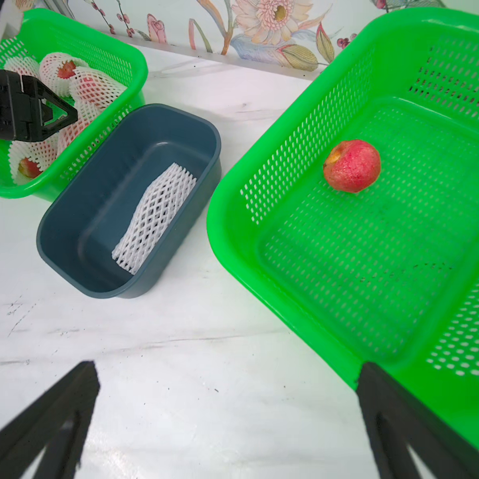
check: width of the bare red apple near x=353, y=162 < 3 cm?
no
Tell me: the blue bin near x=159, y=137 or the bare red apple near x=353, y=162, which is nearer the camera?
bare red apple
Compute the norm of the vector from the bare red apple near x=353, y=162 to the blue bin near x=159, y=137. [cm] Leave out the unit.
28.4
